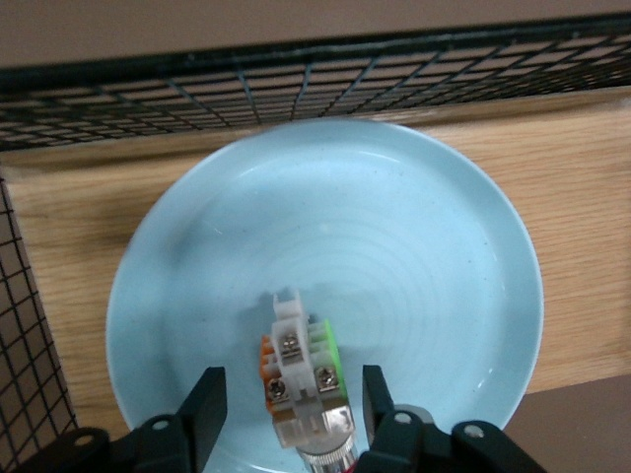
**Question:** Are the camera and the plate at column 394, row 236 less than 3 inches apart? (yes/no)
**Answer:** no

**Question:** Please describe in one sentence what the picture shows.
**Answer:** A black gripper is positioned over a light blue plate on a wooden surface, with a small white, orange and green object with metal parts between its fingers and black wire mesh nearby.

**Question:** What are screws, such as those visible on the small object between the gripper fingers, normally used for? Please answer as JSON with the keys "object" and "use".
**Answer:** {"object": "screw", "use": "fastening or clamping parts together"}

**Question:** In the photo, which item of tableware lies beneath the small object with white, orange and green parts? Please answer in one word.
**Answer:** Plate

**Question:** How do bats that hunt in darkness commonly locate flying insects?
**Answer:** They commonly use echolocation, emitting sounds and listening for the echoes.

**Question:** Distance of the point at column 301, row 380 from the lens? In inches, please. Roughly is fine. Spell it out.
**Answer:** six inches

